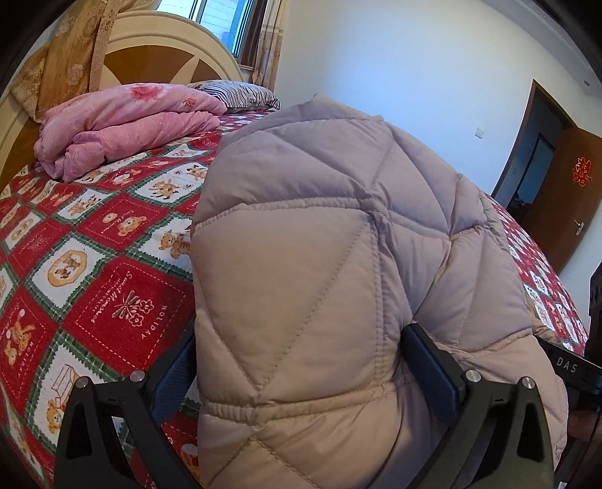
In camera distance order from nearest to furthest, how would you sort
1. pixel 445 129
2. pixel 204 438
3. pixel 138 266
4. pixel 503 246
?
pixel 204 438
pixel 503 246
pixel 138 266
pixel 445 129

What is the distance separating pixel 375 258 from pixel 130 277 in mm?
189

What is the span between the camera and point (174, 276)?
17.5cm

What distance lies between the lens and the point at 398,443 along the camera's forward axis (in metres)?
0.072

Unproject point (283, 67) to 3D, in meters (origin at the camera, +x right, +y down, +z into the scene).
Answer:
(-0.185, -1.788, 1.606)

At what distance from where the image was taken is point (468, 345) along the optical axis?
0.104 m

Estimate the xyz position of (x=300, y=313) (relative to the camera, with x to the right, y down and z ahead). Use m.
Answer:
(-0.001, 0.019, 0.084)

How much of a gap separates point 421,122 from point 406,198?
89.36 inches

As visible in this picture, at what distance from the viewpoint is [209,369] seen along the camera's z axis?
0.248 feet

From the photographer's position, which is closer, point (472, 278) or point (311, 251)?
point (311, 251)

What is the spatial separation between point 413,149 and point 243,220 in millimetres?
121

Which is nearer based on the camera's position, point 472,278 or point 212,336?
point 212,336

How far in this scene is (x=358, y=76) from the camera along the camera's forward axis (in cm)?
157.3

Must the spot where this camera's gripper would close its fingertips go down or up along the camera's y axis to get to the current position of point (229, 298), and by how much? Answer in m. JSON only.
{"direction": "up", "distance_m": 0.020}

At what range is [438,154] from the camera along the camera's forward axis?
1.815 meters

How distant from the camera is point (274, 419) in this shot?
0.223ft

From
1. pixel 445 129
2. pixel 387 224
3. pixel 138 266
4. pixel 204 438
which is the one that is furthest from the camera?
pixel 445 129

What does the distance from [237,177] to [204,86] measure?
3.785ft

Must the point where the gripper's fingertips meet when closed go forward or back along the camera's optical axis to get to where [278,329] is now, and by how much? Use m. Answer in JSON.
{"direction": "back", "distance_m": 0.050}

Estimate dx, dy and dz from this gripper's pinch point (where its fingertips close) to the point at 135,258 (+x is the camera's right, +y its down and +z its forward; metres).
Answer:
(-0.156, -0.036, 0.044)

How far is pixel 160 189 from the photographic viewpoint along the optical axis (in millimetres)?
278

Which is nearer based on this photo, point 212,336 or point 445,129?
point 212,336

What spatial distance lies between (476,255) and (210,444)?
0.176 meters

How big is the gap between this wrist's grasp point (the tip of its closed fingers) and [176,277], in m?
0.117

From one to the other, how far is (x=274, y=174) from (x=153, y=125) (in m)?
0.511

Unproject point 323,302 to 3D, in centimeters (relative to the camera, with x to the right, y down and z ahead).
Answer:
(0.8, 1.6, 8.7)

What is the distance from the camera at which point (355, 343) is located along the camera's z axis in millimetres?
86
